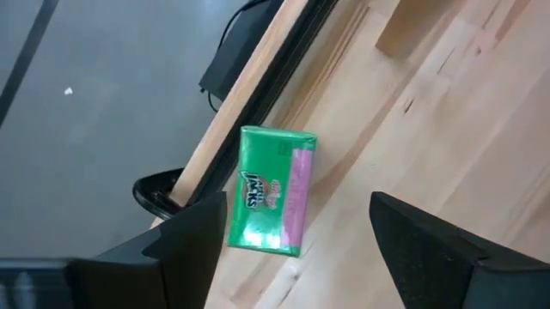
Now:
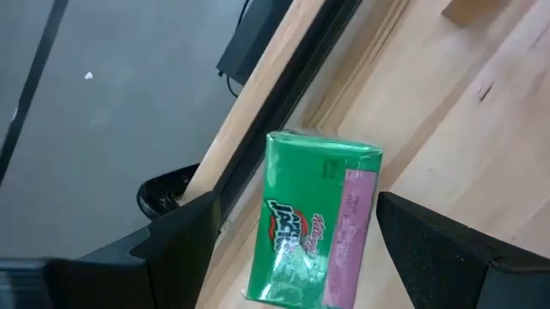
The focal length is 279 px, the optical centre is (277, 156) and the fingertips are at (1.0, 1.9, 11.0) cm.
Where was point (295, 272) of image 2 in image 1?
[260, 222]
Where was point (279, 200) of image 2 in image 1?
[249, 171]
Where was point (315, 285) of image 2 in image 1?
[274, 231]
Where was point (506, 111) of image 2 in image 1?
[424, 120]
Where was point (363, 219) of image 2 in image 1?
[305, 182]
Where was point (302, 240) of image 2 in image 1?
[264, 198]
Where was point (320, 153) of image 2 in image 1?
[277, 138]
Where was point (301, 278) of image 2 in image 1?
[264, 226]
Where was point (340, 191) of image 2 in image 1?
[289, 164]
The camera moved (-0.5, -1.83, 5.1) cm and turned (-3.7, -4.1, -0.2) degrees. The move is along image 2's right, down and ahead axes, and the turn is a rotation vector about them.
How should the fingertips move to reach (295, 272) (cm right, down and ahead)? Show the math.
Same point in image 1: (260, 222)
Lens distortion: small
Corrected for the turn = (260, 222) rotated by (3.7, 4.1, 0.2) degrees = (280, 203)
Shift in y = 203 - 272 = -69 px
Pixels from centre = 203 - 156 = 47 px
Depth = (focal length × move down - pixels from centre × move ahead) / shift = (279 × (-1.83) - 47 × 5.1) / (-69) = (-510.57 - 239.7) / (-69) = -750.27 / (-69) = 10.9 cm
Right of the camera = (x - centre x) × depth / focal length = (295 - 277) × 10.9 / 279 = 0.7 cm
Down from the camera = (y - centre y) × depth / focal length = (272 - 156) × 10.9 / 279 = 4.5 cm
Offset = (right, down, depth) - fingertips = (0.7, 4.5, 10.9) - (1.0, 1.9, 11.0) = (-0.3, 2.6, -0.1) cm
Between the fingers? no
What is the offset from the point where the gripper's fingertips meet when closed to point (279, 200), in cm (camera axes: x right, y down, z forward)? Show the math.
Same point in image 1: (249, 171)
Lens distortion: small
Corrected for the turn = (249, 171) rotated by (3.7, 4.1, 0.2) degrees = (269, 153)
Shift in y = 153 - 200 = -47 px
Pixels from centre = 153 - 156 = -3 px
Depth = (focal length × move down - pixels from centre × move ahead) / shift = (279 × (-1.83) - (-3) × 5.1) / (-47) = (-510.57 - (-15.3)) / (-47) = -495.27 / (-47) = 10.5 cm
Right of the camera = (x - centre x) × depth / focal length = (279 - 277) × 10.5 / 279 = 0.1 cm
Down from the camera = (y - centre y) × depth / focal length = (200 - 156) × 10.5 / 279 = 1.7 cm
Offset = (right, down, depth) - fingertips = (0.1, 1.7, 10.5) - (1.0, 1.9, 11.0) = (-0.9, -0.2, -0.5) cm
Between the fingers? yes
